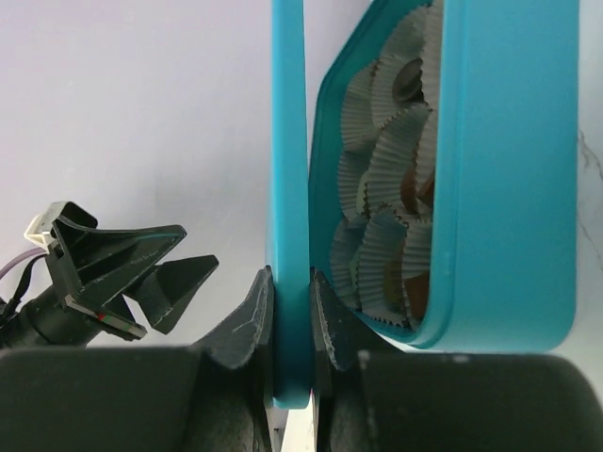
**Question:** Camera distance of the spot at (86,342)?
**Answer:** 30 centimeters

**Question:** Let me know the depth of the spot at (428,142).
**Answer:** 19 centimeters

**Question:** What depth would a depth sensor at the camera report for the spot at (153,81)?
**Answer:** 42 centimeters

**Question:** From where this photo was taken, how far away is the spot at (64,72)?
**Answer:** 40 centimeters

